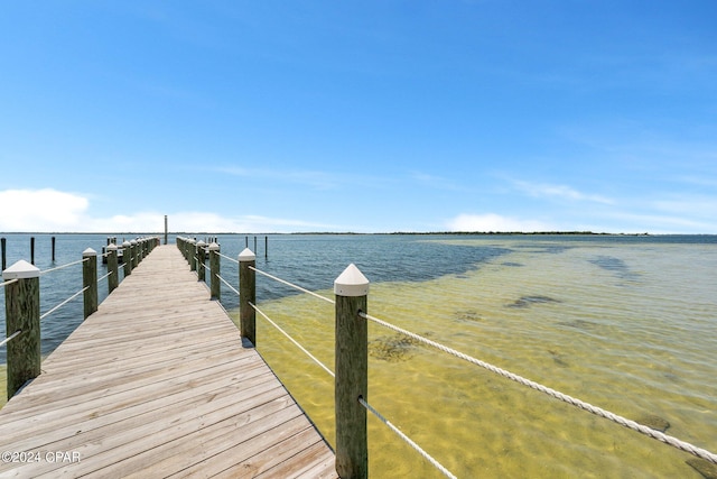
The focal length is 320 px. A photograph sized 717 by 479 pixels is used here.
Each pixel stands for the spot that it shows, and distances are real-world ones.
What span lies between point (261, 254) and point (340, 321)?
135 ft

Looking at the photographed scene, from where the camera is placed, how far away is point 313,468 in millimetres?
2590

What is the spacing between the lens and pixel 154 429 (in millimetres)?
2957

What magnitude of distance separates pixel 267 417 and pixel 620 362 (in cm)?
723

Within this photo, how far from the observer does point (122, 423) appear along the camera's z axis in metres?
3.03

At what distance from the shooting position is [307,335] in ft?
27.1

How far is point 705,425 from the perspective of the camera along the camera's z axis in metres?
4.61

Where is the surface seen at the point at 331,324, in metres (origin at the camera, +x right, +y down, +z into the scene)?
(-0.79, 2.45, 9.20)

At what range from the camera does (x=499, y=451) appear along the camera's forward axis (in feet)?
13.4

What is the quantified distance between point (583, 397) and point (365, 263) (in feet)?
73.5

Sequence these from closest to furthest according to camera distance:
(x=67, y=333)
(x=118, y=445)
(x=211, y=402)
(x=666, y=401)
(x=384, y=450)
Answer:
(x=118, y=445) → (x=211, y=402) → (x=384, y=450) → (x=666, y=401) → (x=67, y=333)

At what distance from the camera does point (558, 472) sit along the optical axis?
12.3 feet

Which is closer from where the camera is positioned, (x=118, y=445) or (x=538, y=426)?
(x=118, y=445)

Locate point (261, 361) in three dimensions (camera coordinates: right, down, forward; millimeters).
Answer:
(-1339, 1688, 4410)

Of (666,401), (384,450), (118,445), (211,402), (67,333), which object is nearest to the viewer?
(118,445)

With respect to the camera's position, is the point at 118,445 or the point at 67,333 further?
the point at 67,333

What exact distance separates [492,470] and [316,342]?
475cm

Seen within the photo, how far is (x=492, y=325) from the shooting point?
355 inches

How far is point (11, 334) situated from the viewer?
3.56 m

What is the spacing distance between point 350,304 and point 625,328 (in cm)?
994

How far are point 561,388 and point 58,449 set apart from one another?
22.4 ft

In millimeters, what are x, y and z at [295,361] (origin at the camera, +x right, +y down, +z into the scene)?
(-1336, 2577, 6734)

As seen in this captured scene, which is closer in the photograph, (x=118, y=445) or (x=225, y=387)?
(x=118, y=445)
